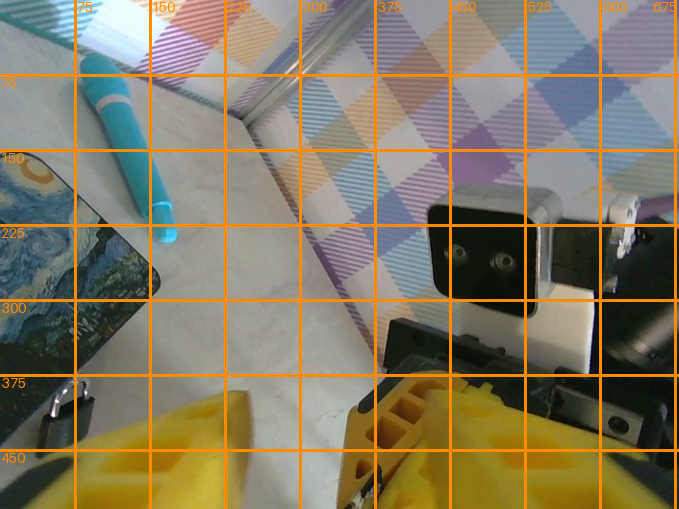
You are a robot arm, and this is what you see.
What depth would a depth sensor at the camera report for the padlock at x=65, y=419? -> about 248 millimeters
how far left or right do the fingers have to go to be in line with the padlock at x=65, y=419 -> left: 162 millimeters
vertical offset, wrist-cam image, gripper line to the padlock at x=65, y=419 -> down: 125 millimeters
